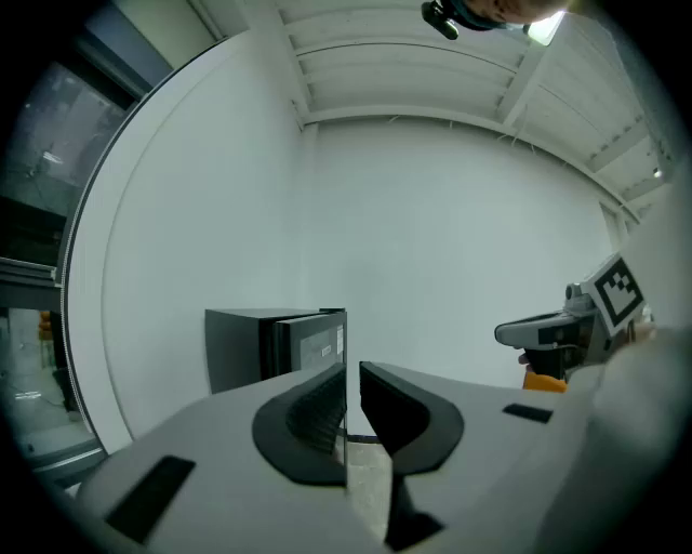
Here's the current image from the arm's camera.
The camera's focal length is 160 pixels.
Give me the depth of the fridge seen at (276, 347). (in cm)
32
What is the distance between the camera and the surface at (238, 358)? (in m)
0.36
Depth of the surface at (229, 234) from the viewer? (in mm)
613
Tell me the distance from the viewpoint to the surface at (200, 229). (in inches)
19
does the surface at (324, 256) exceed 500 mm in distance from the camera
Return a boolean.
true
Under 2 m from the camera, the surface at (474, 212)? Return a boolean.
true
